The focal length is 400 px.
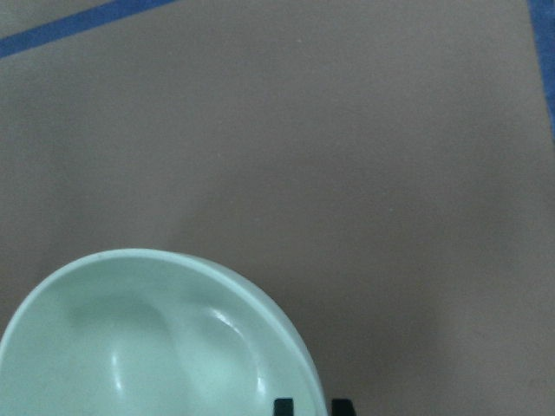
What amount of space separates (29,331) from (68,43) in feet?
0.47

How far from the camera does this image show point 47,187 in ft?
0.69

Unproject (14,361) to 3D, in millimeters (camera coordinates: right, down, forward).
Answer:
(-113, 66, 170)

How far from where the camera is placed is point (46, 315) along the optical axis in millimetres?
172

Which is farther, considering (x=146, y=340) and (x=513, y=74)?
(x=146, y=340)

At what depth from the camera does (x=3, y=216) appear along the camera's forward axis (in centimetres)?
21.9

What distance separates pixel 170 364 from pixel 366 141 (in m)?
0.14

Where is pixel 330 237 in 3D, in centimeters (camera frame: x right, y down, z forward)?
(2.4, 1.4, 18.1)

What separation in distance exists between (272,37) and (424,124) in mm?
78

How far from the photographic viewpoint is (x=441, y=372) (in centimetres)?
17.4

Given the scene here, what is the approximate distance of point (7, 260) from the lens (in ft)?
0.72

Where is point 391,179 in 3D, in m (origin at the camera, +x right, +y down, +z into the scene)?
(0.049, -0.012, 0.175)

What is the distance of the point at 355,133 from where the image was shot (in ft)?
0.58

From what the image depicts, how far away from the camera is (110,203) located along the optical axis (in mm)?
204

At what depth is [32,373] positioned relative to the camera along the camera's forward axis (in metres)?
0.17

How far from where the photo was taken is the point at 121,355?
0.19 m

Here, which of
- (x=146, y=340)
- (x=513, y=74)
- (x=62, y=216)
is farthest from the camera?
(x=62, y=216)

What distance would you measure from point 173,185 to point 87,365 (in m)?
0.09

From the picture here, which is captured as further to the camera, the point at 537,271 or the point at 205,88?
the point at 205,88

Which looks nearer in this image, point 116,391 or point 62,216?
point 116,391

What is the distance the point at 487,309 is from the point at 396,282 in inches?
1.51

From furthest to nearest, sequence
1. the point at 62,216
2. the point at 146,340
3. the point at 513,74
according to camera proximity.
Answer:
the point at 62,216
the point at 146,340
the point at 513,74

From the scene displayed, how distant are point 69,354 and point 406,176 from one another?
17.0 cm
